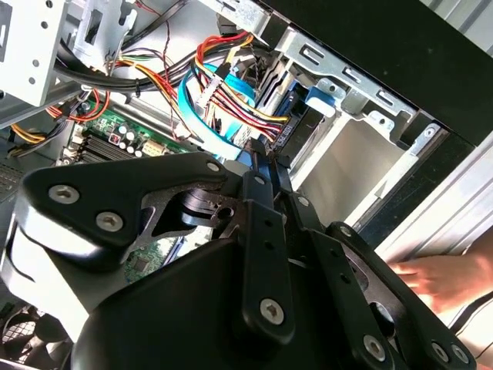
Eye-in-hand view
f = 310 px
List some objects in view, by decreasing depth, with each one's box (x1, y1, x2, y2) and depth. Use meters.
- green circuit board: [124, 237, 176, 284]; 0.418 m
- black cooling fan: [2, 307, 72, 370]; 0.328 m
- green circuit board: [86, 109, 187, 153]; 0.326 m
- black cable: [122, 0, 191, 51]; 0.294 m
- multicolored wire bundle: [8, 89, 109, 156]; 0.292 m
- black cable: [55, 40, 269, 93]; 0.258 m
- multicolored wire bundle: [116, 55, 186, 127]; 0.250 m
- black cable: [57, 39, 87, 71]; 0.198 m
- multicolored wire bundle: [191, 32, 288, 141]; 0.167 m
- blue flat cable: [178, 65, 254, 160]; 0.154 m

